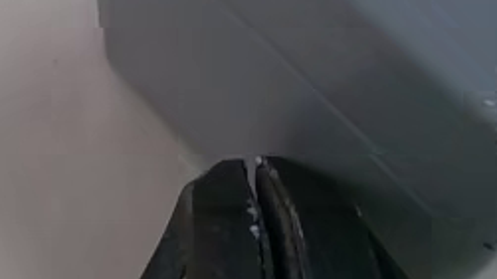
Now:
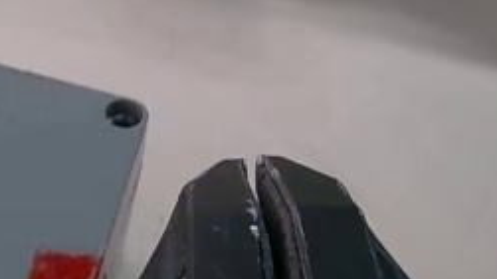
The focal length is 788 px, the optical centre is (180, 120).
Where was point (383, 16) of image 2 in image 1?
out of view
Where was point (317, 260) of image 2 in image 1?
on the gripper
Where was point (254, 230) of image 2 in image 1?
on the gripper
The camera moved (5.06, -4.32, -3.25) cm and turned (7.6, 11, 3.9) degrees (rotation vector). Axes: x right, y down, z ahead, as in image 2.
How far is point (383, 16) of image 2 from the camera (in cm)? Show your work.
Same point in image 1: out of view, so can't triangulate
Estimated depth ~ 27.8 cm
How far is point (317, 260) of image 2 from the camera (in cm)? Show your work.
Same point in image 1: it moves with the camera, so can't triangulate
Estimated depth ~ 7.1 cm
